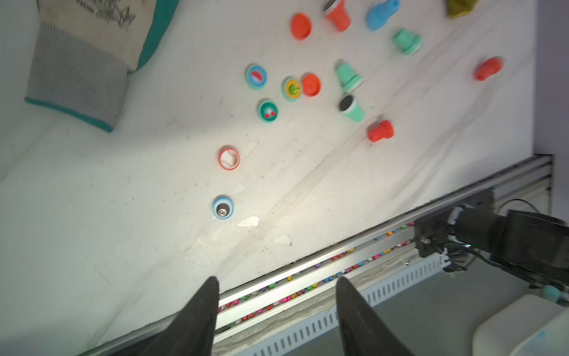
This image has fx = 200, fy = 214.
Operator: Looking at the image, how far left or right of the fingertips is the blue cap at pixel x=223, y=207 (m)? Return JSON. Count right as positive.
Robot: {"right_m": -0.072}
